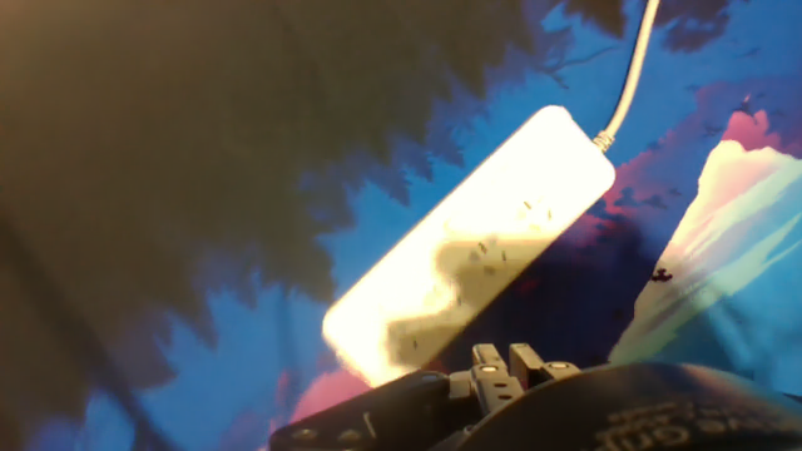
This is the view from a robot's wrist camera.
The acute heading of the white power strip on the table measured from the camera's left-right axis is 44 degrees.
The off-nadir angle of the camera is 5 degrees.
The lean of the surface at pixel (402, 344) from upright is 86 degrees.
